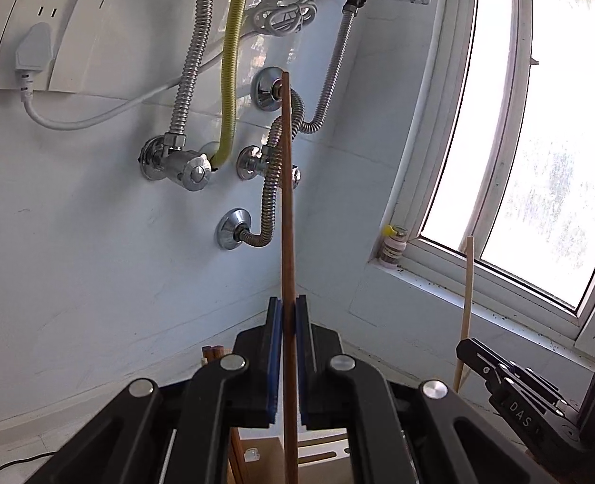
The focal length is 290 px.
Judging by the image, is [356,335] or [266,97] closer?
[266,97]

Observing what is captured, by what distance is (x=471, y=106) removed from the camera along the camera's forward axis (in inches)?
19.84

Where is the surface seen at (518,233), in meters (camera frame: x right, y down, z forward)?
(0.482, -0.017, 0.505)

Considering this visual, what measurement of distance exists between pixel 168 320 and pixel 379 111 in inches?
21.04

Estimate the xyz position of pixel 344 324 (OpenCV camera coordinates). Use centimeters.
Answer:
(10.8, 19.1, 65.3)

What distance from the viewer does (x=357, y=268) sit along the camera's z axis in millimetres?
614

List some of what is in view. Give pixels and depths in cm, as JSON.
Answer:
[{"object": "cream plastic utensil holder", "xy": [262, 464], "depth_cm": 20.9}, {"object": "dark reddish-brown wooden chopstick", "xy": [288, 251], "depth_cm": 13.8}, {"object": "yellow gas hose", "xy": [238, 26], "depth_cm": 22.7}]

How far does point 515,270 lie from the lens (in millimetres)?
517

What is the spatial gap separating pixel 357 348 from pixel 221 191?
1.520 feet

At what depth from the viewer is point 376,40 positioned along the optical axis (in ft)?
1.601

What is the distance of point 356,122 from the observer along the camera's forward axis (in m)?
0.554

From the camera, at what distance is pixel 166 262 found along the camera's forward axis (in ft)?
1.155

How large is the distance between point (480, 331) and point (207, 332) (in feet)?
1.674

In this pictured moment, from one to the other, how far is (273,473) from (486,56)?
80.4cm

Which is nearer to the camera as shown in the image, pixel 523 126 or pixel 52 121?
pixel 52 121

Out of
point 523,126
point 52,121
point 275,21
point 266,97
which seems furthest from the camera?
point 523,126

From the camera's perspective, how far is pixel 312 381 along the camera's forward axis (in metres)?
0.074

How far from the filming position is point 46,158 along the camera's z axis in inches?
6.91
